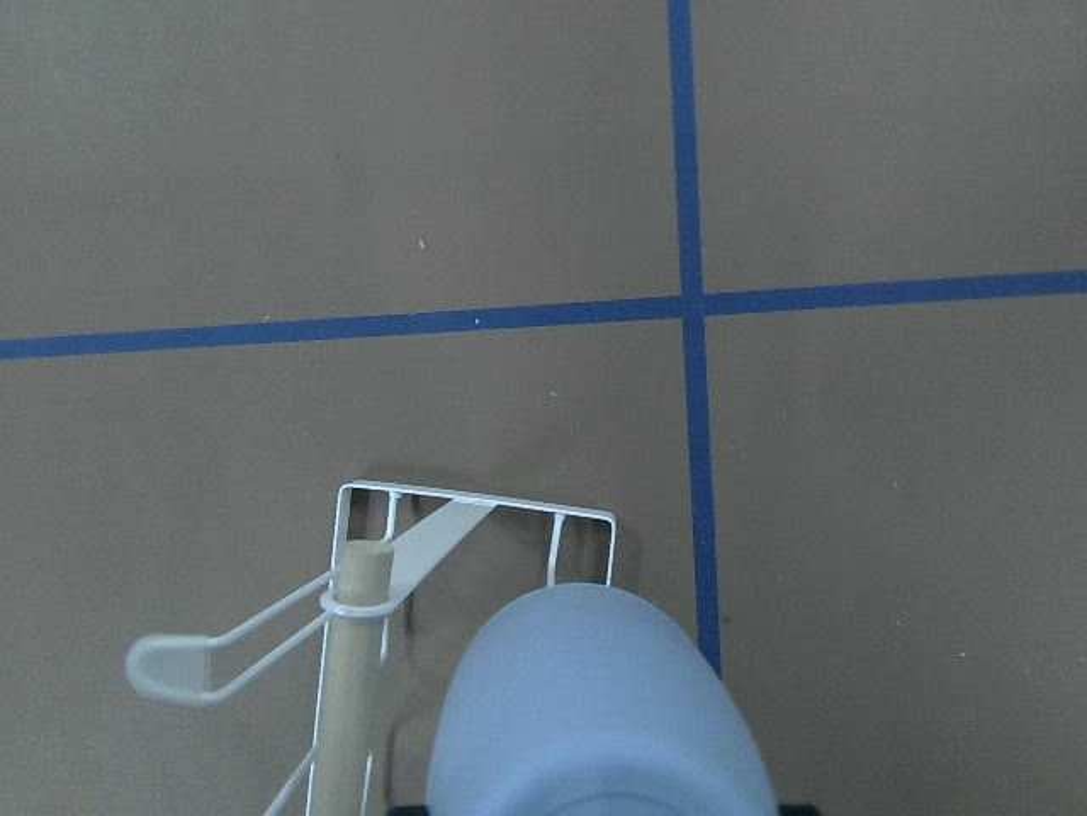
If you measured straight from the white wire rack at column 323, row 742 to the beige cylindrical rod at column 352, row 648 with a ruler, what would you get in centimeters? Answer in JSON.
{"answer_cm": 3.0}

